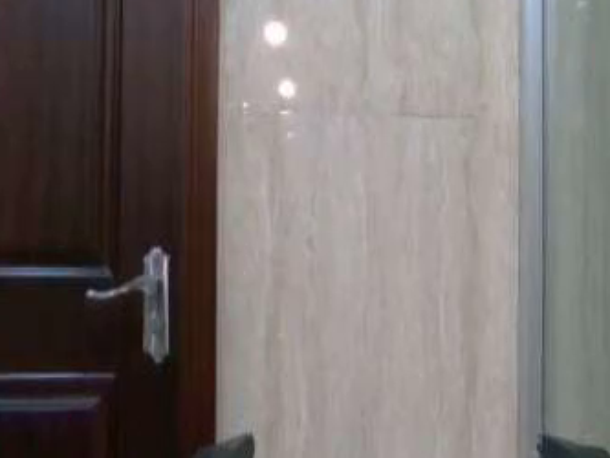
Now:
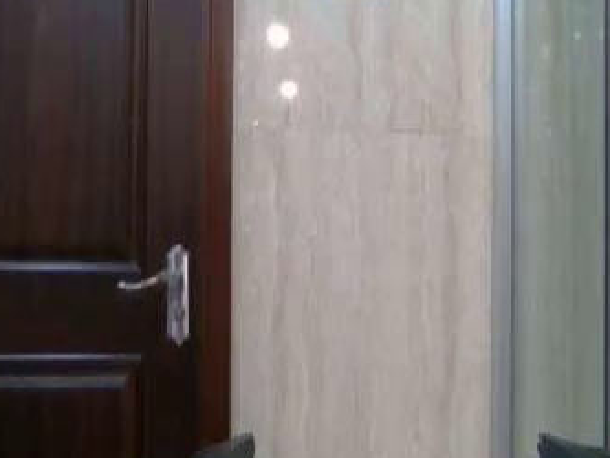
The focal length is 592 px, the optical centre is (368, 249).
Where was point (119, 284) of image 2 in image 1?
[88, 293]
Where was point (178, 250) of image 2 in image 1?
[157, 253]
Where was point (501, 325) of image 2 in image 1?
[530, 339]
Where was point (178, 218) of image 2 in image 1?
[157, 217]
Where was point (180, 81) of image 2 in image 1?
[160, 59]
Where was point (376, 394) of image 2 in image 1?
[385, 420]
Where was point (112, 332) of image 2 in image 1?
[81, 347]
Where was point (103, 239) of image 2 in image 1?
[70, 239]
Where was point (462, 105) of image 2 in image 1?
[484, 85]
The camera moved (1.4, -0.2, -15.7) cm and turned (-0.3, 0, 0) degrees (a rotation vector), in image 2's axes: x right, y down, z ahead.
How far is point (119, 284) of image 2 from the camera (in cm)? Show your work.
Match in image 1: (88, 293)
Lens distortion: small, but non-square pixels can throw off triangulation
Depth by eye ≈ 117.6 cm
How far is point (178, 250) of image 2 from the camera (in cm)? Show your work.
Match in image 1: (157, 253)
Lens distortion: small
Without the rotation = (157, 253) rotated by (0.3, 0, 0) degrees = (157, 250)
Shift in x = 157 - 178 = -21 px
Pixels from centre = 157 - 368 = -211 px
Depth = (focal length * move right - pixels from centre * move ahead) / shift = (592 * 1.4 - (-211) * (-15.7)) / (-21) = (828.8 - 3312.7) / (-21) = -2483.9 / (-21) = 118.3 cm
